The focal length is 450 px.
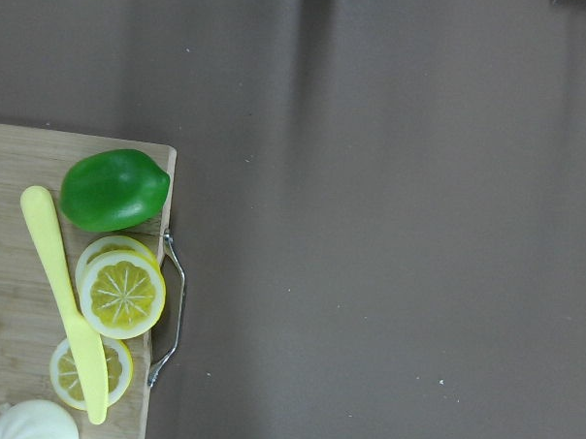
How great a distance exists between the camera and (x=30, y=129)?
1.036ft

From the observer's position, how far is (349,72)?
0.331 metres

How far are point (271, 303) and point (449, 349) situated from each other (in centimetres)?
14.0

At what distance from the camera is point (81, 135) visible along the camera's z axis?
317mm

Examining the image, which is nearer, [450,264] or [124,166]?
[124,166]

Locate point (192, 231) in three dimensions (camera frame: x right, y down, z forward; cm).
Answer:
(-7.5, 0.9, 33.5)

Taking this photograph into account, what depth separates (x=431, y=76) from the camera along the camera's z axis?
33.2cm

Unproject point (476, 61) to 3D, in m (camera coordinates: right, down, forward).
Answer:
(0.135, -0.117, 0.332)

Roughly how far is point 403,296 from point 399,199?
0.240 feet

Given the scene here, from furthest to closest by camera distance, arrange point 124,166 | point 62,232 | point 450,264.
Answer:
point 450,264, point 62,232, point 124,166

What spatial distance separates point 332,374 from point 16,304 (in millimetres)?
235

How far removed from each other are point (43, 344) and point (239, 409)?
0.493 feet

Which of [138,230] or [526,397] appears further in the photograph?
[526,397]

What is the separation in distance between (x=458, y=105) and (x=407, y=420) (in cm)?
24.1

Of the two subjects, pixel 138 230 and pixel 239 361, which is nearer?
pixel 138 230

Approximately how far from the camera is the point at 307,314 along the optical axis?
0.338m

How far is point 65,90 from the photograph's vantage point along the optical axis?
0.330 meters

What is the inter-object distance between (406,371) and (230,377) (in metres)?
0.134

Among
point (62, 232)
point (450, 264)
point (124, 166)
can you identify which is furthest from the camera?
point (450, 264)

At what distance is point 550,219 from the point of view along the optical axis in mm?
337

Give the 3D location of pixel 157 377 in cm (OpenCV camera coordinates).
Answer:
(-10.2, 12.0, 33.8)

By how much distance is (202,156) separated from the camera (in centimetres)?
33.3

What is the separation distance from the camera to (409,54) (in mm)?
331
